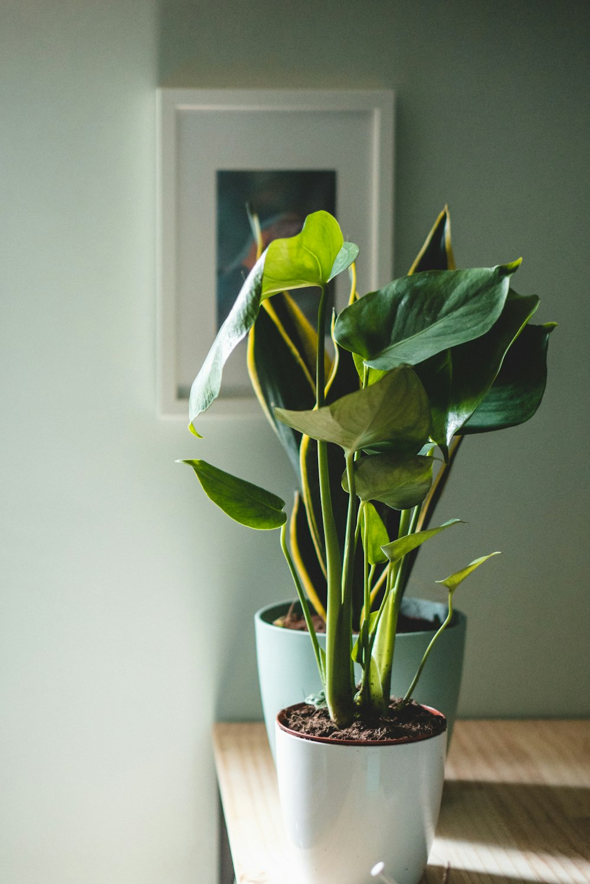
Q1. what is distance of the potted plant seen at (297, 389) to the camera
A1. ~109.0 centimetres

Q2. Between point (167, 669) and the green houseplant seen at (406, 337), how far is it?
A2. ~55.6 centimetres

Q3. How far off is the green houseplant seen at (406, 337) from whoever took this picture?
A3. ~81.4 centimetres

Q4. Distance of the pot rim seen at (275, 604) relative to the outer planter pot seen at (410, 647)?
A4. ~17.1 centimetres

